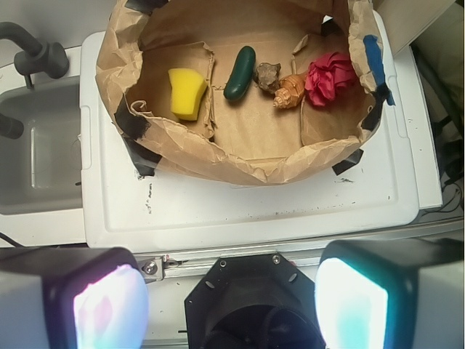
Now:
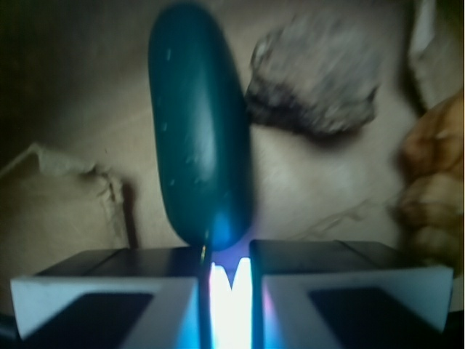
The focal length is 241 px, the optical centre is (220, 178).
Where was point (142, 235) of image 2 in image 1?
[214, 73]
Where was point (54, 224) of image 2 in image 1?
[194, 62]
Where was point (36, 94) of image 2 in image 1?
[199, 28]
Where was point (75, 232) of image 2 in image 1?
[199, 66]
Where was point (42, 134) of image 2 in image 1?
[196, 39]
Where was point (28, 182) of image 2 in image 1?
[191, 49]
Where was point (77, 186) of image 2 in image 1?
[204, 55]
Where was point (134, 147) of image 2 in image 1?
[220, 52]
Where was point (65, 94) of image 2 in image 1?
[206, 31]
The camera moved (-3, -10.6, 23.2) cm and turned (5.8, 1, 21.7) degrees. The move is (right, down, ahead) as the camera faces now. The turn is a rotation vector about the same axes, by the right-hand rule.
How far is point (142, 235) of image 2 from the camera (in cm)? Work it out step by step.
In image 1: (214, 73)
Lens distortion: small
Without the rotation = (214, 73) rotated by (-5.8, -1, -21.7) degrees = (178, 110)
Disparity in y = 110 − 235 = -125 px
Pixels from centre = 110 − 178 = -68 px
Depth = (focal length × move down − pixels from centre × move ahead) ÷ disparity = (241 × (-10.6) − (-68) × 23.2) ÷ (-125) = (-2554.6 − (-1577.6)) ÷ (-125) = -977 ÷ (-125) = 7.8 cm
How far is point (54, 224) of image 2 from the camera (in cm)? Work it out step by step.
In image 1: (194, 62)
Lens distortion: too large to triangulate
Depth by eye ≈ 7.4 cm
